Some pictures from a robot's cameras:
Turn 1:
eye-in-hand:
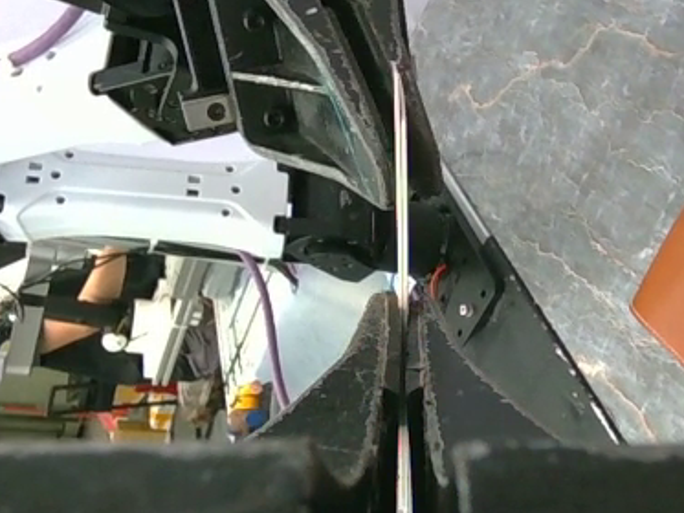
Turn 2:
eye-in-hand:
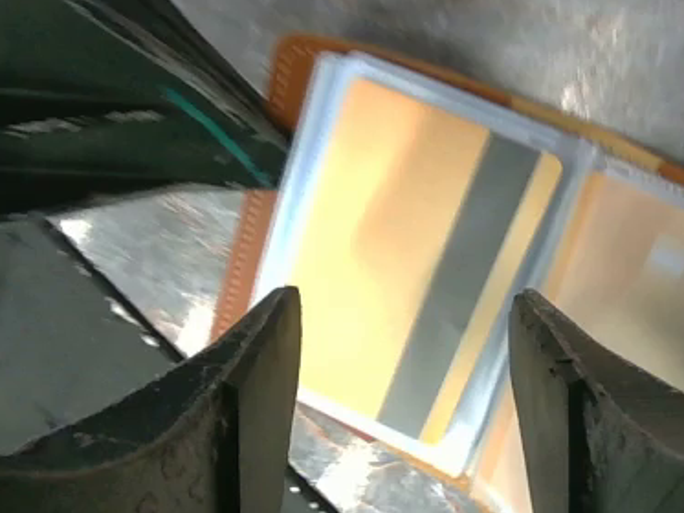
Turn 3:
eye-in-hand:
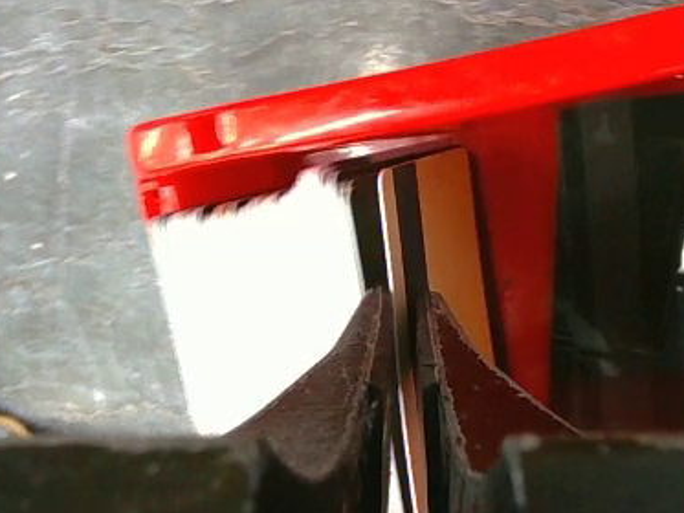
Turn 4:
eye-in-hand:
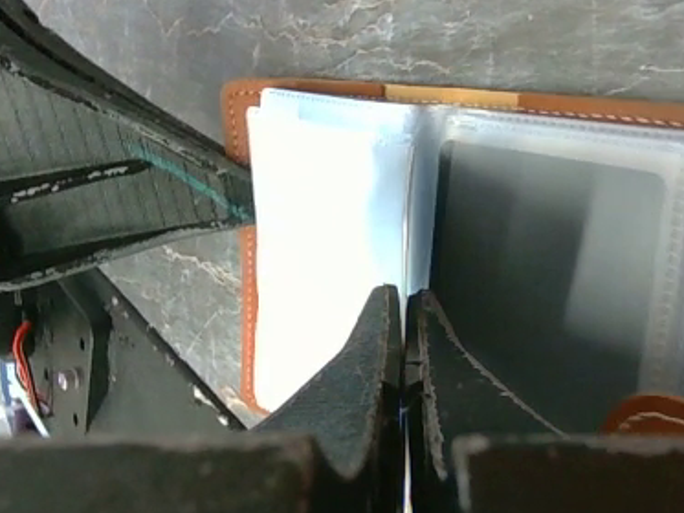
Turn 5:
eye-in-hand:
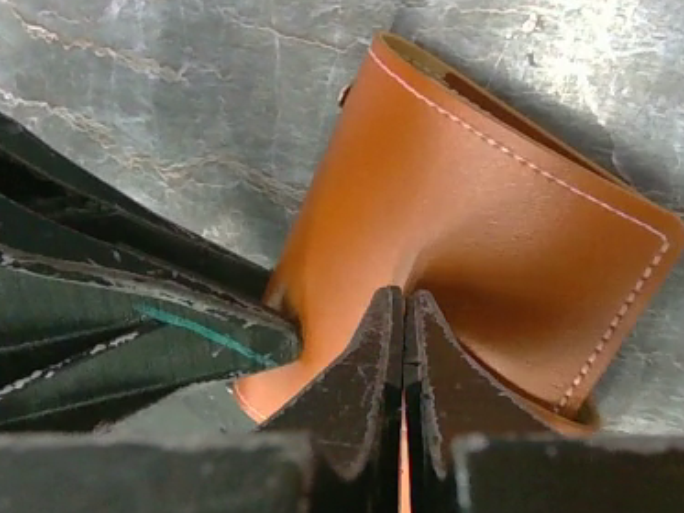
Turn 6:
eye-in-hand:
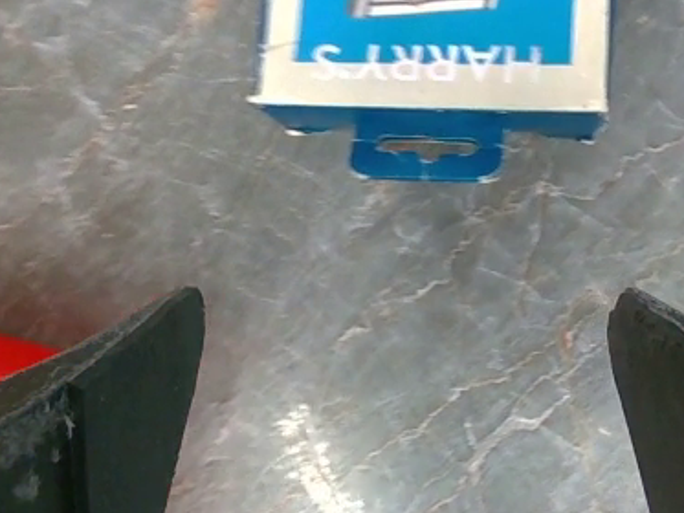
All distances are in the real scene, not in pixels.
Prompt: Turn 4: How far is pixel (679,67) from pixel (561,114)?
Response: Approximately 2.3 cm.

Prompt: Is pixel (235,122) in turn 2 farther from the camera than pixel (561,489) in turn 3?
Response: Yes.

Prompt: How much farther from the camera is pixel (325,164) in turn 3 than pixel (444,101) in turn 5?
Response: 2.4 cm.

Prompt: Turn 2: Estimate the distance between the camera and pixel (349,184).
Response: Approximately 17.8 cm.

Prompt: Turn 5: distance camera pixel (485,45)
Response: Approximately 14.8 cm.

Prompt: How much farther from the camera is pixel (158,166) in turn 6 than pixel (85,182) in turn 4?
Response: 8.6 cm.

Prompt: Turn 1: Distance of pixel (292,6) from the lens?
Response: Approximately 18.0 cm.

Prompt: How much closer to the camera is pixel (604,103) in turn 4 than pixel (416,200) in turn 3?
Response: 3.3 cm.

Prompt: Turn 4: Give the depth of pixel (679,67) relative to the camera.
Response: Approximately 12.0 cm.

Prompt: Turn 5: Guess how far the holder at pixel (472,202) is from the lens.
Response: Approximately 13.9 cm.

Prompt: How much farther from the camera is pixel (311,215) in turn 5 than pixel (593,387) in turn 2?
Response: 8.0 cm.

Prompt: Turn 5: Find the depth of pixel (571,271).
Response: Approximately 13.3 cm.

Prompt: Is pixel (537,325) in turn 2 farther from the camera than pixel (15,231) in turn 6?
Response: No.

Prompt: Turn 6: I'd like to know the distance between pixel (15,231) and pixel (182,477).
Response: Approximately 11.9 cm.

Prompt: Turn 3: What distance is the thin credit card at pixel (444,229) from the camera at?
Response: Approximately 17.1 cm.

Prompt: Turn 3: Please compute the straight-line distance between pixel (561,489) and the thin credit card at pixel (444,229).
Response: Approximately 14.0 cm.

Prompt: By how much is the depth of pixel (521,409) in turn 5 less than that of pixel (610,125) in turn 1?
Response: 35.8 cm.

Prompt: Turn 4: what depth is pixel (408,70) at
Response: Approximately 17.2 cm.

